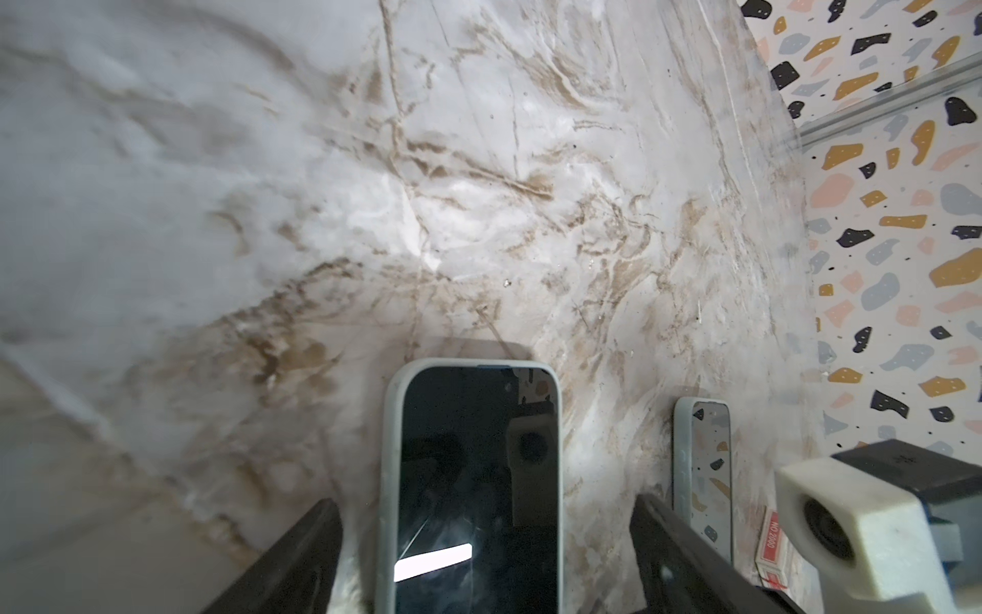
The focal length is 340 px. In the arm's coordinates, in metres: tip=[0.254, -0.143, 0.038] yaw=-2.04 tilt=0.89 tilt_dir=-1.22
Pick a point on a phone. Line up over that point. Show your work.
Phone: pixel (472, 455)
Spot straight below the gripper: (443, 493)
Offset right in the picture ~ 0.012 m
Offset up in the picture ~ 0.010 m
Picture right, in the arm's axes = (cos(yaw), sin(yaw)) = (cos(-2.04), sin(-2.04)) = (-0.452, -0.892)
Picture up, in the arm's axes = (-sin(yaw), cos(yaw)) = (0.892, -0.452)
Move = offset right * picture right + offset up * picture up = 0.012 * (-0.452, -0.892) + 0.010 * (0.892, -0.452) = (0.003, -0.015) m
New position = tip + move = (0.254, -0.143) + (0.003, -0.015) = (0.257, -0.158) m
Distance to move = sqrt(0.003**2 + (-0.015)**2) = 0.015 m
Lined up before the move (within 0.02 m)? 0.015 < 0.02, so yes
